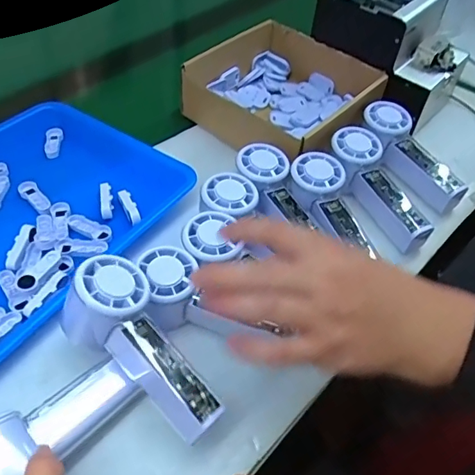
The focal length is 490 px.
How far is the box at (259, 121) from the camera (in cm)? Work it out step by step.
Opposite edges: (204, 51), (355, 123)
Real size ≈ 21.9 cm
Size in the image = sqrt((355 - 204)^2 + (123 - 51)^2) = 167 px
Distance from the camera = focal length * real size / size in the image = 490 * 21.9 / 167 = 64.3 cm
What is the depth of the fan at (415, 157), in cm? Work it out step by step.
Opposite edges: (369, 105), (452, 209)
Real size ≈ 16.0 cm
Size in the image = sqrt((452 - 369)^2 + (209 - 105)^2) = 133 px
Distance from the camera = focal length * real size / size in the image = 490 * 16.0 / 133 = 58.9 cm
